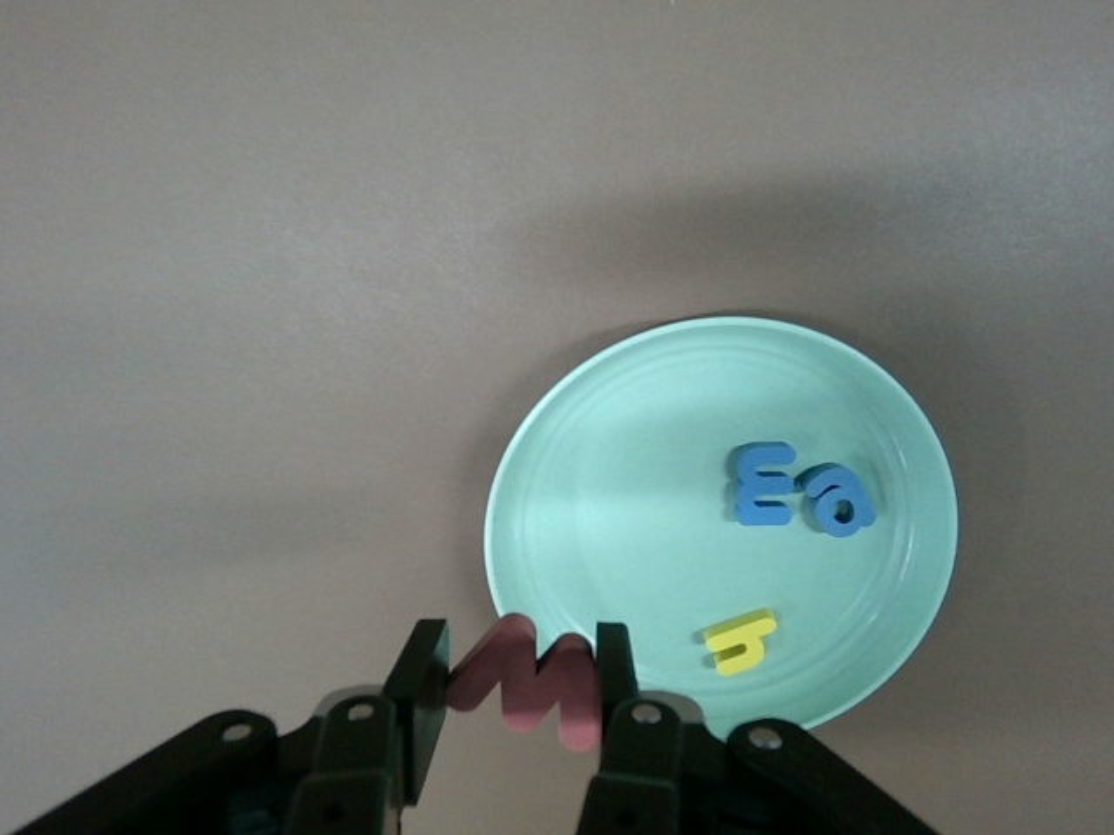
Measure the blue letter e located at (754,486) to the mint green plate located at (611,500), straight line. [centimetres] Approx. 6.3 centimetres
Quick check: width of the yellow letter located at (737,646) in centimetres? Approx. 3.3 centimetres
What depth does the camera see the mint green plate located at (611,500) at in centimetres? Approx. 30.8 centimetres
